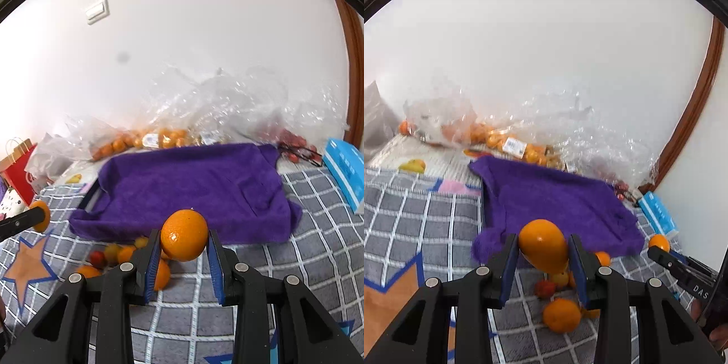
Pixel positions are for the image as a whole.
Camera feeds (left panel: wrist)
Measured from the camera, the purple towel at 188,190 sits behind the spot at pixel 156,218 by 4 cm.
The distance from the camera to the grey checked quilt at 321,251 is 15 cm.
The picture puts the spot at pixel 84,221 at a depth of 23 cm.
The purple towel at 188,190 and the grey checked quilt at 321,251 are 23 cm apart.
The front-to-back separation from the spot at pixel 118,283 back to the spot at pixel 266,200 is 17 cm.
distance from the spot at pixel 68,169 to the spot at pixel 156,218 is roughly 43 cm
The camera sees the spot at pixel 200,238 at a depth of 10 cm.
